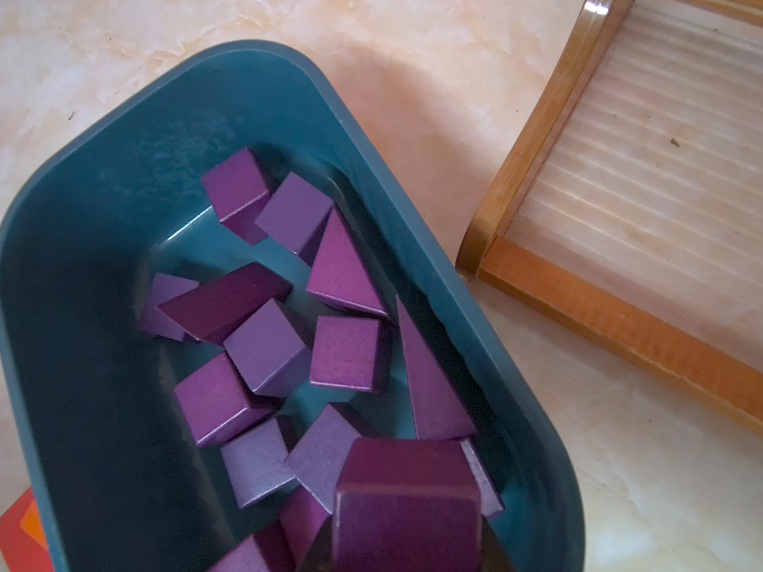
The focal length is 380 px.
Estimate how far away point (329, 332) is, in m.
0.17
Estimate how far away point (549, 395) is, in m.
0.17
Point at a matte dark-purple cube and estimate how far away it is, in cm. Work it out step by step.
Location: (257, 452)
Opposite edges: (247, 431), (278, 488)
Size in pixels = sqrt((278 - 247)**2 + (488 - 431)**2) = 65 px
Real size ~ 2.8 cm
Distance from the camera = focal length * real size / size in pixels = 380 * 2.8 / 65 = 16.4 cm
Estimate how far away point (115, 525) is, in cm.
14.3
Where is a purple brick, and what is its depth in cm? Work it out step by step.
Location: (208, 310)
Opposite edges: (183, 328), (285, 279)
Size in pixels = sqrt((285 - 183)**2 + (328 - 279)**2) = 113 px
Real size ~ 5.4 cm
Distance from the camera = focal length * real size / size in pixels = 380 * 5.4 / 113 = 18.2 cm
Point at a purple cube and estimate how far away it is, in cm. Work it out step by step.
Location: (406, 518)
Opposite edges: (332, 538), (479, 544)
Size in pixels = sqrt((479 - 332)**2 + (544 - 538)**2) = 147 px
Real size ~ 2.9 cm
Distance from the camera = focal length * real size / size in pixels = 380 * 2.9 / 147 = 7.5 cm
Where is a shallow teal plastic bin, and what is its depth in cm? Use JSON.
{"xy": [112, 217], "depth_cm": 19.0}
